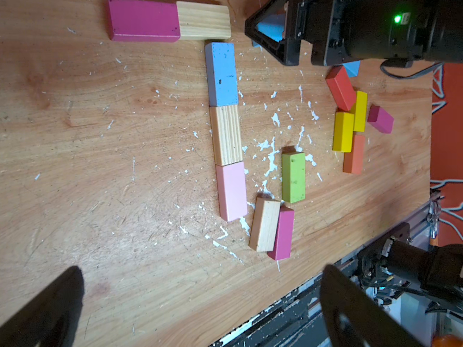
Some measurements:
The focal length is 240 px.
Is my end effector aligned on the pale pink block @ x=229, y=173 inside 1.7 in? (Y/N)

N

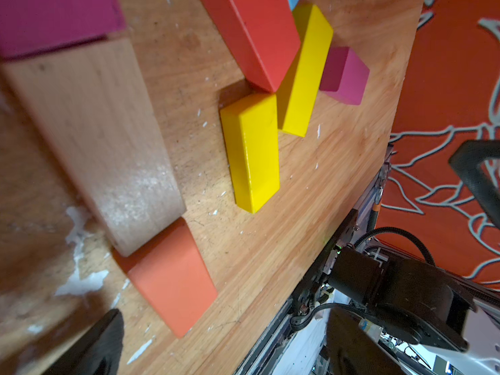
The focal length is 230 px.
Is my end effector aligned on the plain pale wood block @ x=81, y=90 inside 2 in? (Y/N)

N

